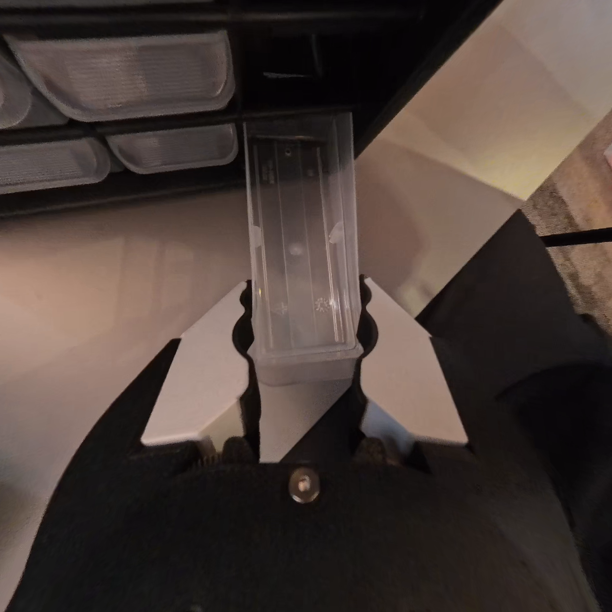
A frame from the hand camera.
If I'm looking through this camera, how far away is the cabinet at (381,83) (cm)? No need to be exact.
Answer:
11 cm
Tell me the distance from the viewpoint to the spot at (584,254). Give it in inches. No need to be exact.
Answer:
46 in
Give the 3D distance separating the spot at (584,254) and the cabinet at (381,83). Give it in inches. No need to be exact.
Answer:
64 in
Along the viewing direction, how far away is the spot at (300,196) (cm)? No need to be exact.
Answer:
17 cm
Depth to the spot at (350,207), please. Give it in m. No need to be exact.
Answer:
0.14 m
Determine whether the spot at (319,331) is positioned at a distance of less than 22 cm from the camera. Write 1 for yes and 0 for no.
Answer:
1
